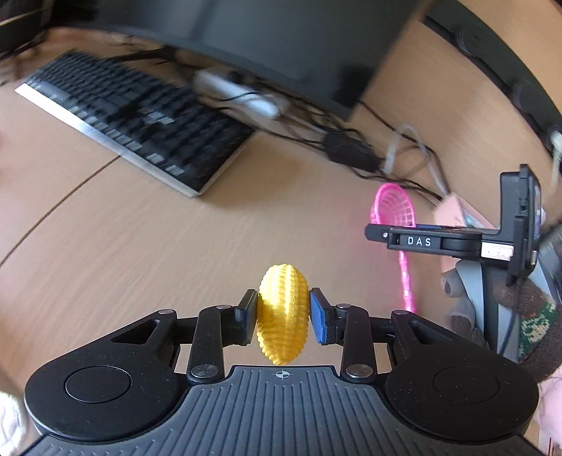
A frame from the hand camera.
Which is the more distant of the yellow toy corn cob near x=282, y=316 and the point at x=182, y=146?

point at x=182, y=146

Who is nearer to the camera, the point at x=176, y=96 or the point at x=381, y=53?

point at x=381, y=53

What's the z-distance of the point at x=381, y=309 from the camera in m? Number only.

0.288

